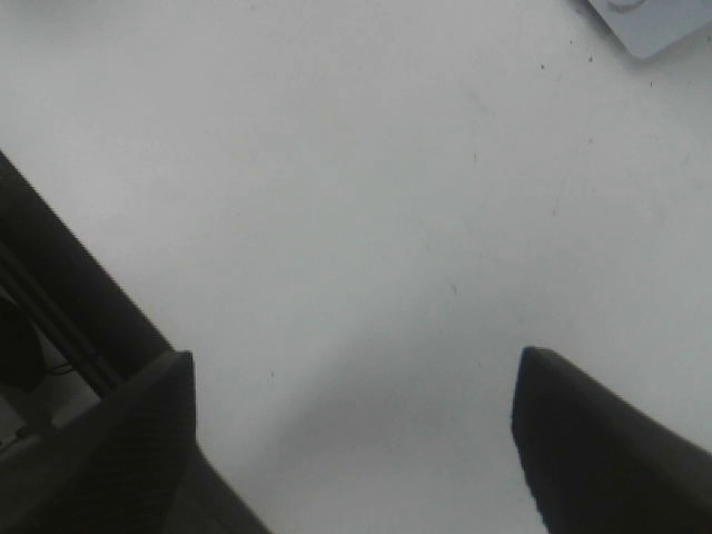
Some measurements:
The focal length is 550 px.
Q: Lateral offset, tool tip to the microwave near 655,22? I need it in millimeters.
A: 171 millimeters right
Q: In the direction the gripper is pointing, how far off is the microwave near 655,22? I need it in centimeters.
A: ~22.9 centimeters
